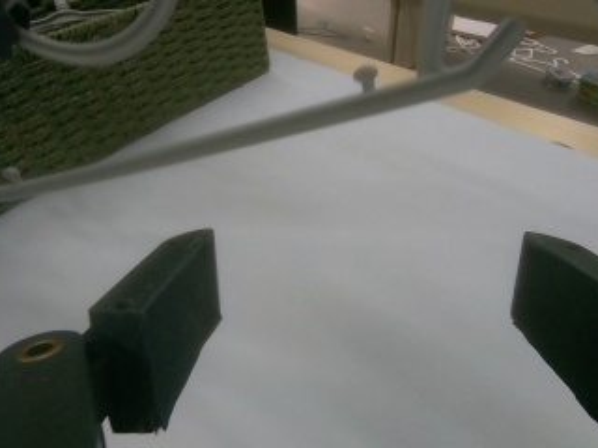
Judging from the image, how far is pixel (367, 185) from pixel (28, 198) in metres? No need to be exact. Tell me briefly.
Around 0.30 meters, point to point.
I'd like to know the distance between pixel (554, 92) and pixel (152, 84). I need it in metres. No need to be exact. Answer in a sentence.
The distance is about 1.90 meters.
Depth to pixel (542, 348), please. I need it in metres. No need to be exact. Tell me briefly.
About 0.09 meters from the camera.
What's the distance from my viewpoint to pixel (367, 185) in metres? No need to be exact. Tell me briefly.
Estimated at 0.37 meters.
